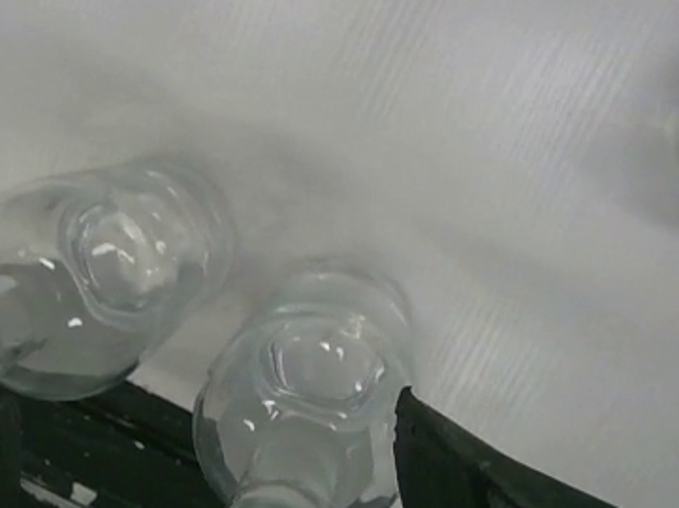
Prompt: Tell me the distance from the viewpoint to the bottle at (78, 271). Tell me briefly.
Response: I'd say 0.273 metres.

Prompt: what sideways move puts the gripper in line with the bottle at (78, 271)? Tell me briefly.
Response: 0.052 metres left to line up with the bottle at (78, 271).

